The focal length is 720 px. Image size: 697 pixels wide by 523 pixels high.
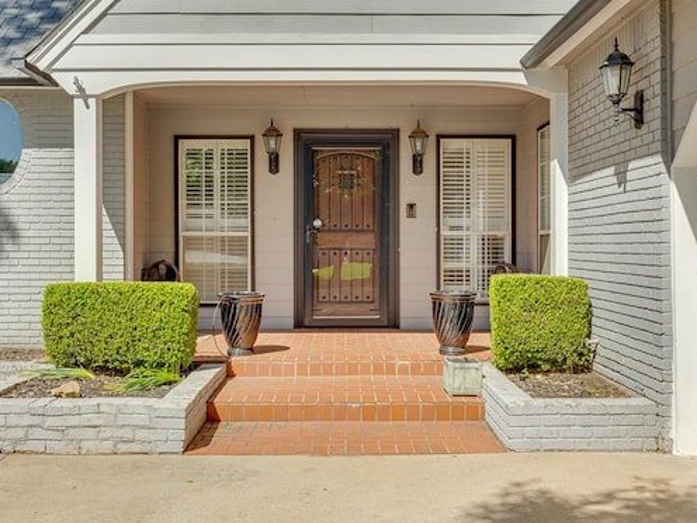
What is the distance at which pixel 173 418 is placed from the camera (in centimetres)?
460

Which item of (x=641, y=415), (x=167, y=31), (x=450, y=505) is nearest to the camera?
(x=450, y=505)

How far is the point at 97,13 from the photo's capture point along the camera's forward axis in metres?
6.03

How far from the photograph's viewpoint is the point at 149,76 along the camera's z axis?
20.2ft

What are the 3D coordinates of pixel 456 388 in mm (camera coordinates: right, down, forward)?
(812, 960, 5453)

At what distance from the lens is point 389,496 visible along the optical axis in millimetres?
3848

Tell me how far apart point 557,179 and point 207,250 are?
13.5 ft

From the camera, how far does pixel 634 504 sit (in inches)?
147

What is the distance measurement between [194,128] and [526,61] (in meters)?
3.97

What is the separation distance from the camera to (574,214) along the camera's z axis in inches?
240

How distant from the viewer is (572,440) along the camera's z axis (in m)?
4.61

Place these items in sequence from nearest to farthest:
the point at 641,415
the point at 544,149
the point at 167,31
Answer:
1. the point at 641,415
2. the point at 167,31
3. the point at 544,149

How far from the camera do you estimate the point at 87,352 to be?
5.50 m

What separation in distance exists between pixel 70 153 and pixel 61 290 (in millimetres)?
2083

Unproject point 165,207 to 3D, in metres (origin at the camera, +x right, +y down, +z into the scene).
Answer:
(-2.12, -0.63, 8.32)

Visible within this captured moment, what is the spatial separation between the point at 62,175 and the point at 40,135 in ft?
1.43

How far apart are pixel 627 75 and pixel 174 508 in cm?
384

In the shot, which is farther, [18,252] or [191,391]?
[18,252]

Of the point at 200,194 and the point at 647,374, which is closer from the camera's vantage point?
the point at 647,374

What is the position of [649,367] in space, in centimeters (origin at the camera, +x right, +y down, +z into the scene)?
(194, 68, 466)

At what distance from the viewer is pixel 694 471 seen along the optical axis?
419 centimetres

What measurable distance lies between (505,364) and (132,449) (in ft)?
9.13
